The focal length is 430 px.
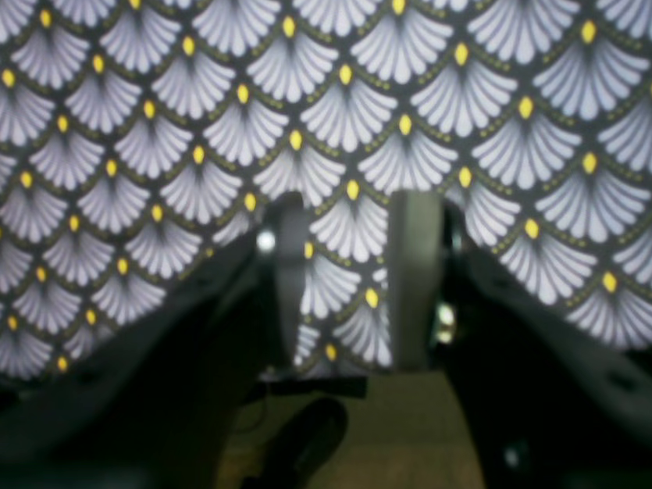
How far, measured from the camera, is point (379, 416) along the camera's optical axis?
1048 mm

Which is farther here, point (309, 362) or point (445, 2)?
point (309, 362)

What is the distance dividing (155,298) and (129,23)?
0.10 m

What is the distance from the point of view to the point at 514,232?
0.14 metres

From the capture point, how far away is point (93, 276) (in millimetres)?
178

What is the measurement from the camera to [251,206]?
0.16 m

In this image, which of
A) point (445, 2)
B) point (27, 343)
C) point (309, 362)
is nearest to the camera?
point (445, 2)

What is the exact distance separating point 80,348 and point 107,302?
25 mm

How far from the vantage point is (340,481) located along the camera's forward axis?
1.09m

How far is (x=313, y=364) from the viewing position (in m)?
0.16

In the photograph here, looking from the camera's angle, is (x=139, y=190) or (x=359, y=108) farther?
(x=139, y=190)

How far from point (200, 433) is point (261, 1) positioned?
138 mm

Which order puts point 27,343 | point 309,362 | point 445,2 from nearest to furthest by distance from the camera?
1. point 445,2
2. point 309,362
3. point 27,343

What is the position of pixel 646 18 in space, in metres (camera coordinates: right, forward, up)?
(0.096, 0.120, 0.068)

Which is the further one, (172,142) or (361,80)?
(172,142)

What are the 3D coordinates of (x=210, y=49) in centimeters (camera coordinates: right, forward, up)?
(-4.1, 15.5, 7.0)

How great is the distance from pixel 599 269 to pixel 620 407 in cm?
9.3

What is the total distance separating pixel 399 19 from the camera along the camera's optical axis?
0.452 ft

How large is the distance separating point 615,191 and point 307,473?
40.09 inches

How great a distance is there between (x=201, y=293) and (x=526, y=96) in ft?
0.38

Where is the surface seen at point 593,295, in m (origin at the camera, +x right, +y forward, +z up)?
(0.087, 0.132, -0.017)

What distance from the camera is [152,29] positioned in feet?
0.52

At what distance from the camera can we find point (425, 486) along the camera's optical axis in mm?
1027
